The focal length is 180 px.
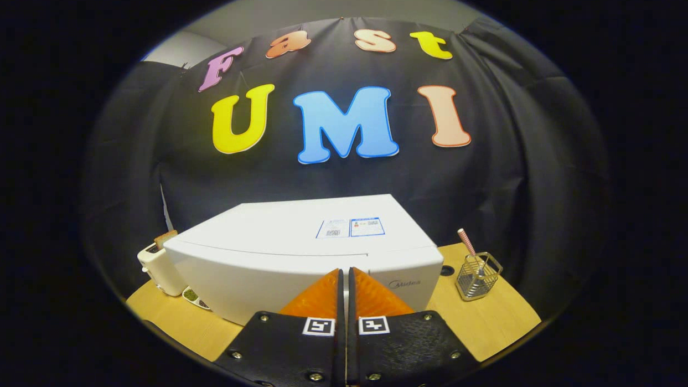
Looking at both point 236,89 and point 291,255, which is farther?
point 236,89

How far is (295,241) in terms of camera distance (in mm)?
200

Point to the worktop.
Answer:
[487, 319]

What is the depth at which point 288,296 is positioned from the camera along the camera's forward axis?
0.492 feet

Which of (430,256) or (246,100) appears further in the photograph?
(246,100)

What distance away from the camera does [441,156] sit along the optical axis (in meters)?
0.550

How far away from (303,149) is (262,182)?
0.204 m

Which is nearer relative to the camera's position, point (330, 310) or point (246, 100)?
point (330, 310)

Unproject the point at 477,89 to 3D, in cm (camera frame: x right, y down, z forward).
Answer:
(54.8, -50.6, 46.7)

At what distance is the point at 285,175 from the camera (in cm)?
60.2

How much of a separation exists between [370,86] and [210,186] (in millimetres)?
779

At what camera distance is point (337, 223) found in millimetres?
249

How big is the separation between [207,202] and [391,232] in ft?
2.582

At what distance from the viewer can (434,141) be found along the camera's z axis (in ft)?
1.783

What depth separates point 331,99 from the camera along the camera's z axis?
55.0 cm

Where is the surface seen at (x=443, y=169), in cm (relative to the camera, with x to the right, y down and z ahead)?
(34.1, -9.7, 55.7)

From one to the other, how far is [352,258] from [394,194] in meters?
0.462

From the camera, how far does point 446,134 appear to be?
535 mm
